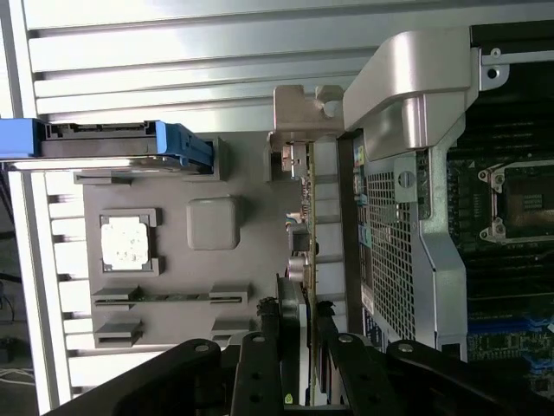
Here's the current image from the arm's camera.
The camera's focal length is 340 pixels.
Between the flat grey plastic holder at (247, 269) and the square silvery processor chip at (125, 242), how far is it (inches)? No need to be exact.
5 in
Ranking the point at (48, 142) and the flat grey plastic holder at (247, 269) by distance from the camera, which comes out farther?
the flat grey plastic holder at (247, 269)
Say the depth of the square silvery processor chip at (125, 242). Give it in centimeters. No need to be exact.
32 cm
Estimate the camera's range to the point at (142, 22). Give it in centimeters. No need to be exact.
33 cm
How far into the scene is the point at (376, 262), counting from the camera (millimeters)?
275 mm
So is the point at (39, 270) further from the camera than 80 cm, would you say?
no
